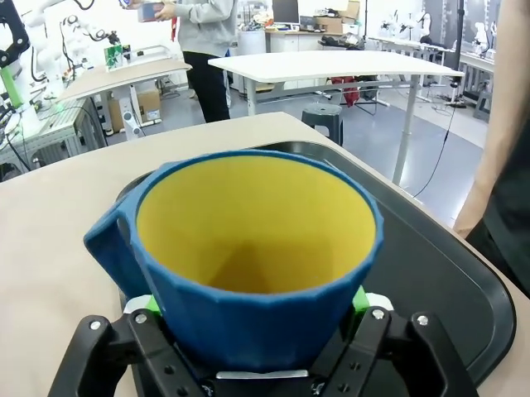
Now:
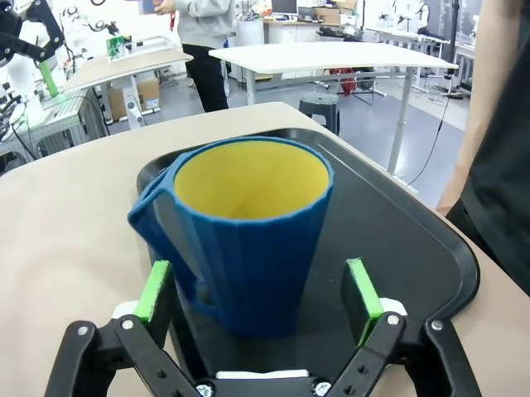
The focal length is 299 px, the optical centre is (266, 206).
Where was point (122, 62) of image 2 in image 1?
[120, 71]
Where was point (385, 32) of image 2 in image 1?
[388, 41]
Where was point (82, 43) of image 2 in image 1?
[82, 52]
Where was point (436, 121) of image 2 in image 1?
[440, 131]
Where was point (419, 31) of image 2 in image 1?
[421, 40]
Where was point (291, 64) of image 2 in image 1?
[292, 72]
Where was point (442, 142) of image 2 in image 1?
[447, 152]
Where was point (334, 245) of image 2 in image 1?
hidden
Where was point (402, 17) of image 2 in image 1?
[404, 26]
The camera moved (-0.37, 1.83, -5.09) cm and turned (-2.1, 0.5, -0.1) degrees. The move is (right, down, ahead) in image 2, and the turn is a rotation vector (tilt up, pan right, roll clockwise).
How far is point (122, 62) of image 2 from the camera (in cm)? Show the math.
In image 1: (120, 71)
Lens distortion: too large to triangulate
Estimated depth ~ 133.9 cm
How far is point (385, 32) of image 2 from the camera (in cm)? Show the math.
In image 1: (388, 41)
Lens distortion: too large to triangulate
Estimated depth ~ 321.0 cm
